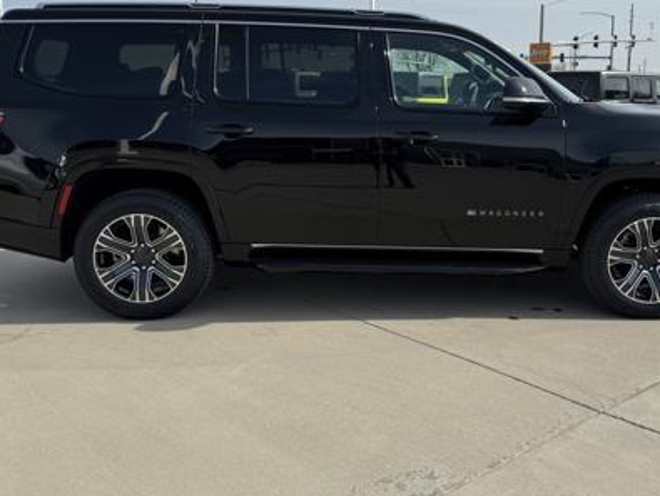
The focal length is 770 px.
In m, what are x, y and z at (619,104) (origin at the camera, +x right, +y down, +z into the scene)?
(1.94, -0.96, 4.98)

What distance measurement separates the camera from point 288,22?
492cm

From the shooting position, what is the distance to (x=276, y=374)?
416 centimetres

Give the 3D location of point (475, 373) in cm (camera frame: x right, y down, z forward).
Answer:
(77, 67, 409)

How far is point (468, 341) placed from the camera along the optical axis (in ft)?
15.0

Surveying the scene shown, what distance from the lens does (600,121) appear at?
4.75 metres

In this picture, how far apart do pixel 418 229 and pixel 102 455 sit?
7.77 feet

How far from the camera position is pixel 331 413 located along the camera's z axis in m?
3.68

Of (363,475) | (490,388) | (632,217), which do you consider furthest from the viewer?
(632,217)

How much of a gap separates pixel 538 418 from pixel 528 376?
501 millimetres

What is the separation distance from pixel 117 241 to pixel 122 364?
98 cm

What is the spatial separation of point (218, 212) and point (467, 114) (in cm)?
171

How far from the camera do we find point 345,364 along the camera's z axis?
427 cm

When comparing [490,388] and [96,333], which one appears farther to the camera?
[96,333]

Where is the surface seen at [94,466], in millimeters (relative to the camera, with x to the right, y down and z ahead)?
(-934, 871, 3270)

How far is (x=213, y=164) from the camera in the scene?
492cm

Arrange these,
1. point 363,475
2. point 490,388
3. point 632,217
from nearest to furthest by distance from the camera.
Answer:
point 363,475, point 490,388, point 632,217

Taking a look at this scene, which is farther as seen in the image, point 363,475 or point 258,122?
point 258,122

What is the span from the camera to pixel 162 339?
4.77 metres

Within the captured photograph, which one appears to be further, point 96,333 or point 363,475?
point 96,333

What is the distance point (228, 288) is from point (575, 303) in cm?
256

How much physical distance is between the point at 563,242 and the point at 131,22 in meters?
3.12

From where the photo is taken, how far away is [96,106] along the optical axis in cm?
497
